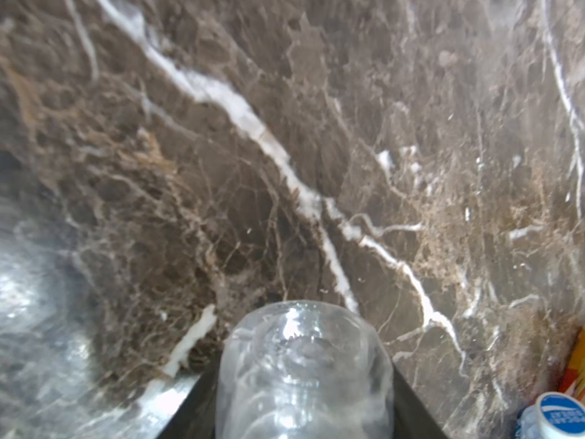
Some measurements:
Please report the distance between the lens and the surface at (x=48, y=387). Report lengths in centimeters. 7.8 centimeters
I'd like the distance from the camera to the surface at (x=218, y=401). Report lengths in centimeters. 7.7 centimeters
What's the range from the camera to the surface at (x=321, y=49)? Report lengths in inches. 3.7 inches
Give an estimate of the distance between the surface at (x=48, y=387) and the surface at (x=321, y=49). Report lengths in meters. 0.131 meters
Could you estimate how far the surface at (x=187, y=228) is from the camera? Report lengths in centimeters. 8.6 centimeters
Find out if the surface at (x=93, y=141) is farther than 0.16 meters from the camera no
